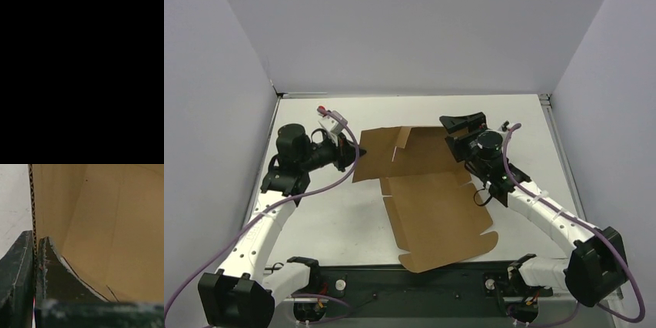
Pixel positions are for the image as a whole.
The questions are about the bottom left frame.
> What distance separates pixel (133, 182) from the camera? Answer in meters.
0.469
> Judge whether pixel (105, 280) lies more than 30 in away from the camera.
no
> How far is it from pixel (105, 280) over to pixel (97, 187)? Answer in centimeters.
13.2
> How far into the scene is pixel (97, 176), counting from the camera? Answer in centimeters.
44.8
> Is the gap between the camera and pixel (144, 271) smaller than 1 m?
yes
